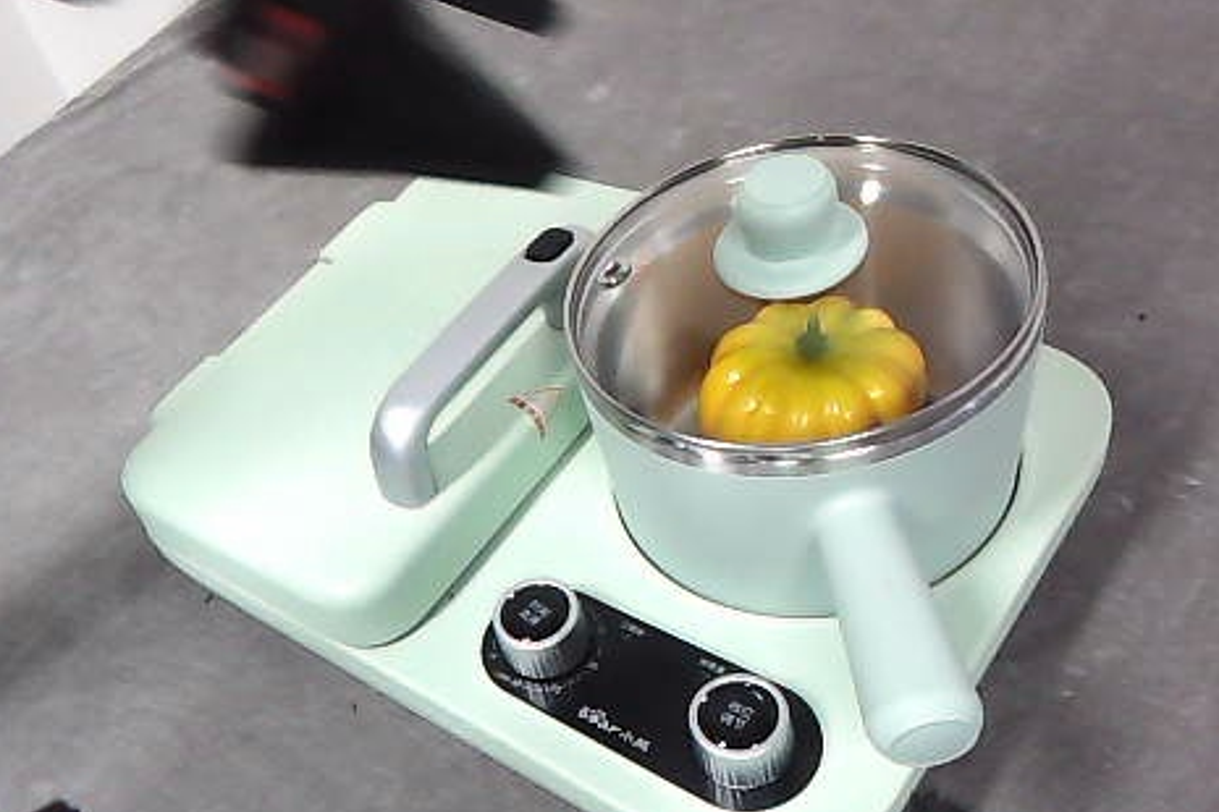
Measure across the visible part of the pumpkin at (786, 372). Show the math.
True size ≈ 7.8 cm
Edge pixels: (701, 381), (923, 359)
Size in pixels = sqrt((923 - 701)^2 + (381 - 359)^2) = 223 px
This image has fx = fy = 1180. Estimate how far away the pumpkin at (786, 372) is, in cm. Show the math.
Distance = focal length * true size / size in pixels = 1180 * 7.8 / 223 = 41.3 cm
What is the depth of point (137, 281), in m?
0.767
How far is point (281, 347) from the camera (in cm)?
54.2
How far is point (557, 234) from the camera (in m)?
0.478
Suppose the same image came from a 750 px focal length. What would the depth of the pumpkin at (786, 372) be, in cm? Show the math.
Distance = focal length * true size / size in pixels = 750 * 7.8 / 223 = 26.2 cm
